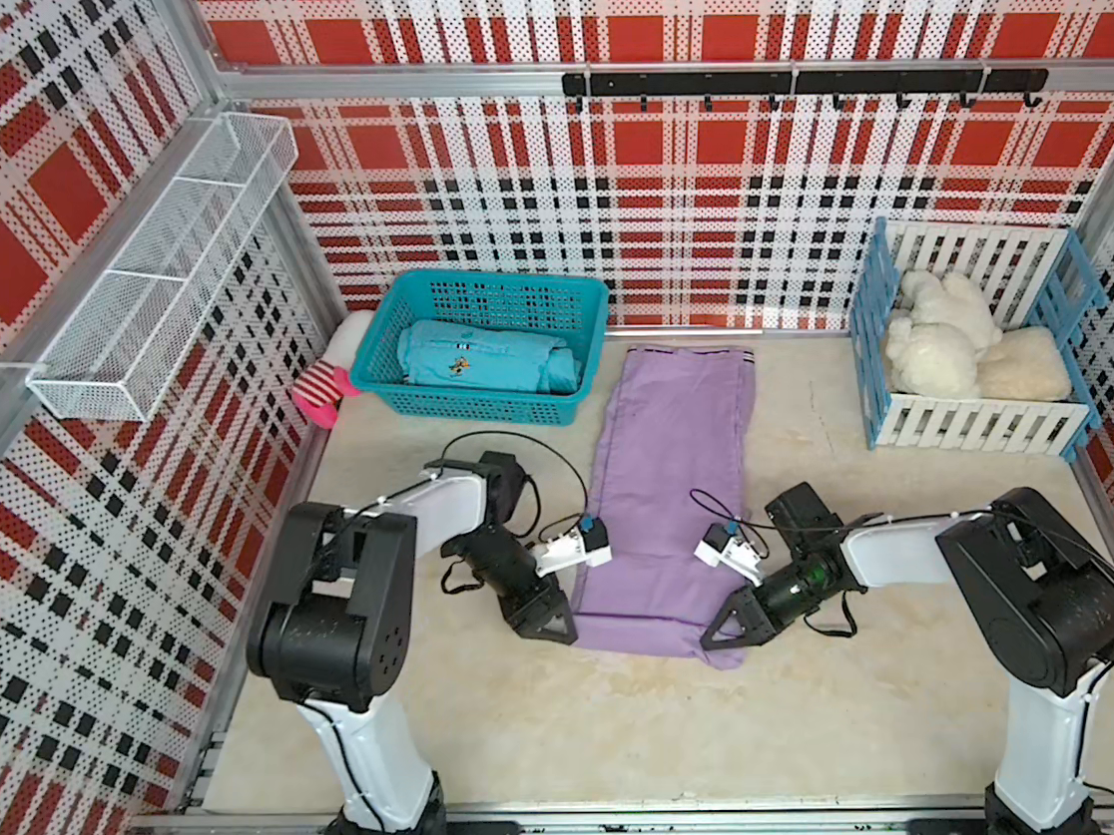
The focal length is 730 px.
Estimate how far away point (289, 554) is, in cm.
52.0
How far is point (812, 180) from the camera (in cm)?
106.8
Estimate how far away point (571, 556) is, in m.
0.848
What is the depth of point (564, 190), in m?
1.084
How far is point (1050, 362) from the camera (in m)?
1.089
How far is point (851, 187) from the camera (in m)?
1.072
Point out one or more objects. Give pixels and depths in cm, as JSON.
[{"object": "white fluffy plush toy", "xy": [934, 350], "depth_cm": 98.1}, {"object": "cream fluffy cushion", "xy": [1026, 367], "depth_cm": 106.8}, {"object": "blue white slatted crate", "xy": [964, 333], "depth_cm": 104.0}, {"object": "teal plastic basket", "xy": [436, 350], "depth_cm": 110.2}, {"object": "black hook rail", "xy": [968, 85], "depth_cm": 90.2}, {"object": "folded teal garment", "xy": [428, 353], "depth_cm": 110.6}]
